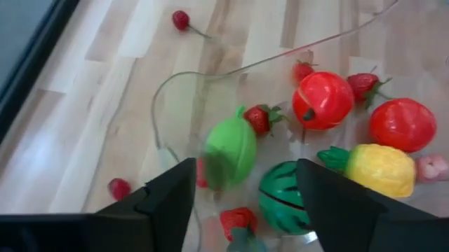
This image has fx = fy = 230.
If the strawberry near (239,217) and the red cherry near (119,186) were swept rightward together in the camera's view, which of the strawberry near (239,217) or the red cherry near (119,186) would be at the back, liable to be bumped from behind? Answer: The red cherry
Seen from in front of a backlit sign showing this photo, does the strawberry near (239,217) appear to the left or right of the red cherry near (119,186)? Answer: Right
